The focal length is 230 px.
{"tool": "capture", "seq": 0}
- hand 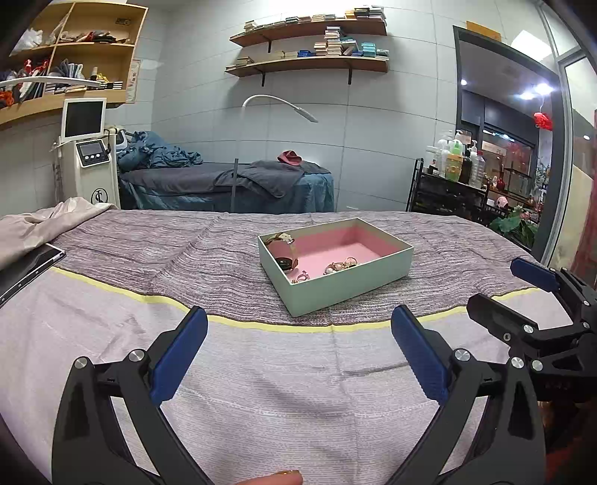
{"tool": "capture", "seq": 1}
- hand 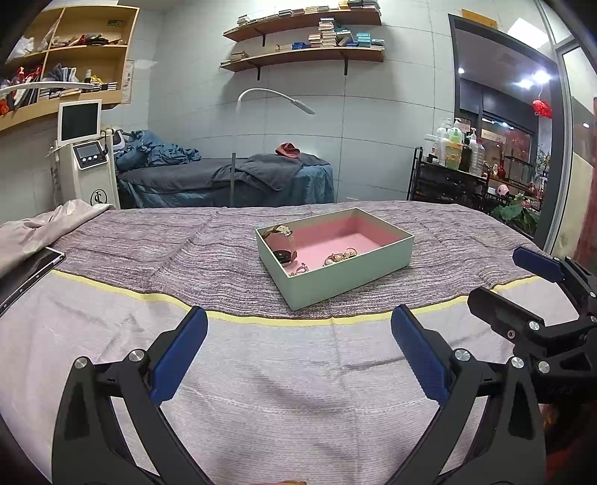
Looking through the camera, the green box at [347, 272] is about 10.7 in away.
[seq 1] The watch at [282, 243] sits 13.4 in from the camera.
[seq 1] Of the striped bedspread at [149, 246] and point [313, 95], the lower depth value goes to the striped bedspread at [149, 246].
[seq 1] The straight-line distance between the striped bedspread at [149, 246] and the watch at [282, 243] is 10.3 in.
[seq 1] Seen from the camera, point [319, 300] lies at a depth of 10.7 in.
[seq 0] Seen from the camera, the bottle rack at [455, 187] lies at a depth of 32.2 in.
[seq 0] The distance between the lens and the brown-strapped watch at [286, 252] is 13.6 in.
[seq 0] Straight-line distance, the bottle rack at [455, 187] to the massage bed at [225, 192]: 41.6 in.
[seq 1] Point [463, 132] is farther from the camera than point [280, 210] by 9.7 in.
